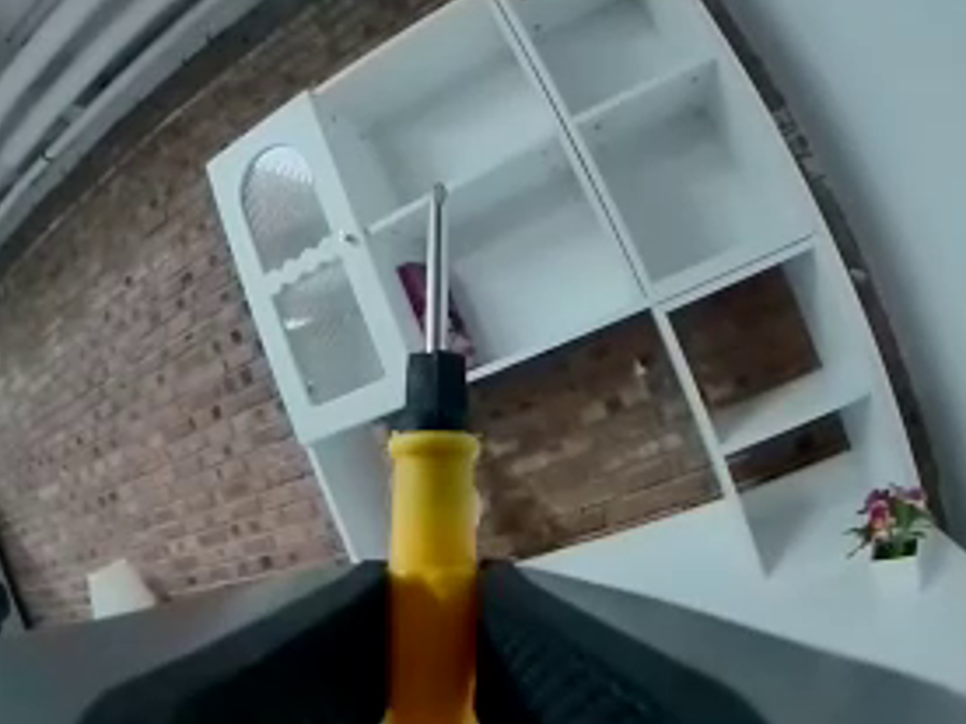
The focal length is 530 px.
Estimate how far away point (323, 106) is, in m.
1.048
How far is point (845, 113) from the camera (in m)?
0.790
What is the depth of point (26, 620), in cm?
196.6
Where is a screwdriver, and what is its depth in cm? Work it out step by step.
Pixel: (435, 452)
Endpoints: (391, 540), (475, 540)
Apparent size = 475 - 391 = 84 px
True size: about 1.8 cm
Depth = focal length * true size / apparent size = 530 * 1.8 / 84 = 11.4 cm
